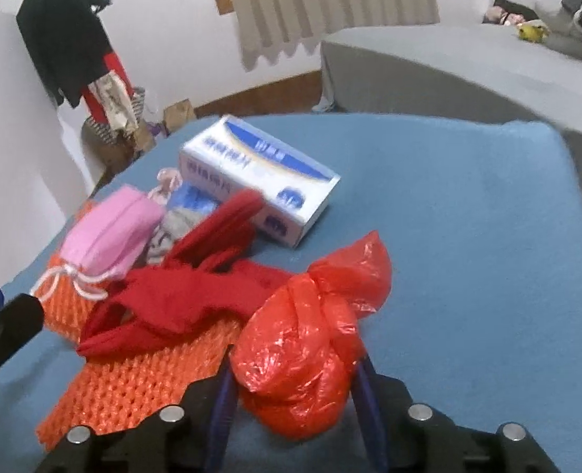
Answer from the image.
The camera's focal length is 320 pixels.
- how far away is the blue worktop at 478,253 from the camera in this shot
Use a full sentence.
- The z-distance from the camera to the blue worktop at 478,253 is 17.7cm.
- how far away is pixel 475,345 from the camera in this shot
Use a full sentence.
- The z-distance from the camera to pixel 475,345 is 13.3cm.
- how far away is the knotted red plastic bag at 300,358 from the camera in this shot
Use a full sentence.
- The z-distance from the camera to the knotted red plastic bag at 300,358 is 9.1cm.
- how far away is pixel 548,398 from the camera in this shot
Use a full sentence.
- The z-distance from the camera to pixel 548,398 is 9.9cm.
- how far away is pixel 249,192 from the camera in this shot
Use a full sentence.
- The z-distance from the camera to pixel 249,192 is 18.9cm.
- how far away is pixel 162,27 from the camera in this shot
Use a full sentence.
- The z-distance from the camera to pixel 162,27 is 179.7cm.
